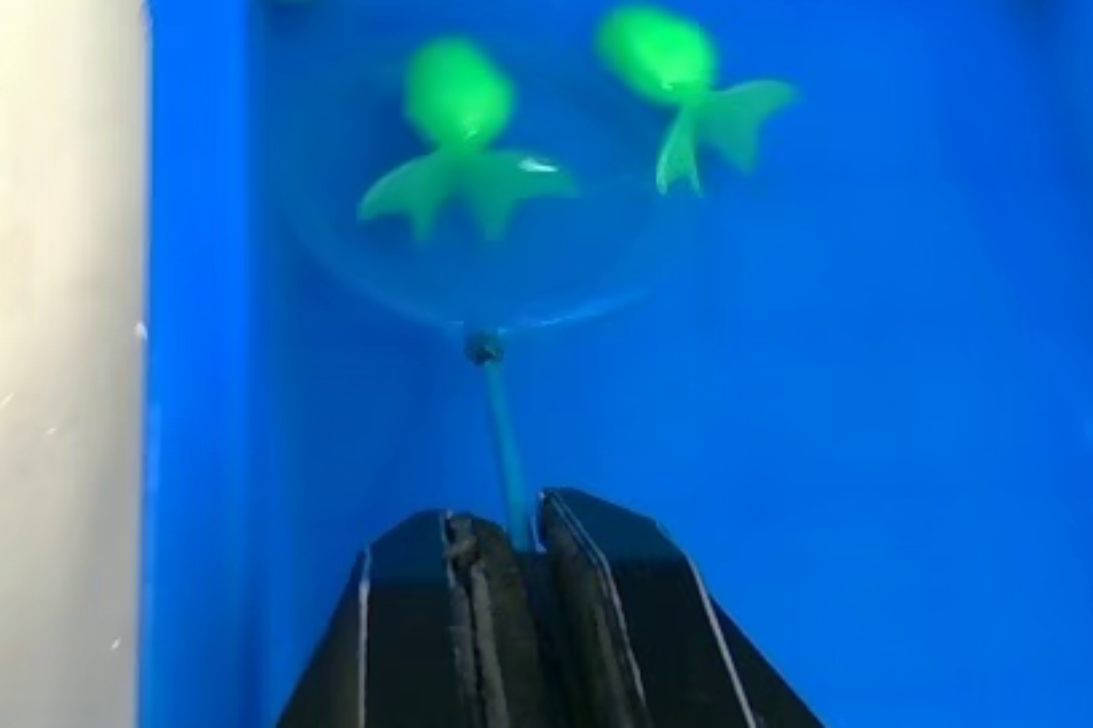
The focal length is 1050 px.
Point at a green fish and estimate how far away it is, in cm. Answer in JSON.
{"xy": [448, 103], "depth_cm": 16.7}
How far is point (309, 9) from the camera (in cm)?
18.3
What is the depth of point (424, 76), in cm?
17.0
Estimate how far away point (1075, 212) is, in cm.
20.1
